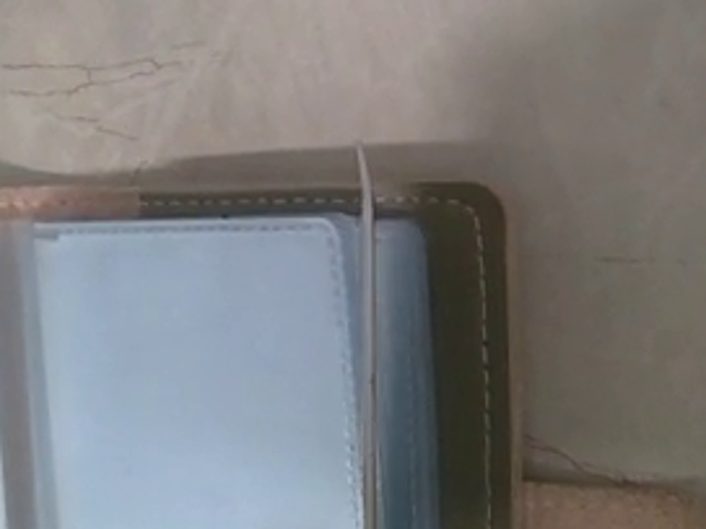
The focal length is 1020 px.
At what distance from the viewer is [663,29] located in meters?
0.127

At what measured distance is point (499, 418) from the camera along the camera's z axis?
0.133m

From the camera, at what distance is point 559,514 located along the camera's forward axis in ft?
0.447

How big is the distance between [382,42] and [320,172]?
0.021 m

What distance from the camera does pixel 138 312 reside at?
14.6cm

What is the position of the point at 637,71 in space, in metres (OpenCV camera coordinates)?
(0.036, -0.025, 0.129)

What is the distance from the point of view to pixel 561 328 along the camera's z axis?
137 millimetres

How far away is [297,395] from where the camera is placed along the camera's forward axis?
13.7cm

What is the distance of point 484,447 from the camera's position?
0.435 feet

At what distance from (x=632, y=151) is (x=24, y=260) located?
0.293ft

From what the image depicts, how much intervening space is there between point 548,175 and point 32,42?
0.088m

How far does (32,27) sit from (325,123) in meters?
0.055

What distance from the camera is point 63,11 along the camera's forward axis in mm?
164

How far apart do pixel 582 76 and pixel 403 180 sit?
0.028 meters

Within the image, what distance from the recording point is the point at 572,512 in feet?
0.445

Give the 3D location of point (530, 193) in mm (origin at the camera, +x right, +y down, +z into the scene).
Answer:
(24, -10, 137)

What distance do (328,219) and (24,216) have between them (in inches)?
1.93

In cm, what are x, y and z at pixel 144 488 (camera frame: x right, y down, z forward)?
(-3.0, 3.2, 14.7)
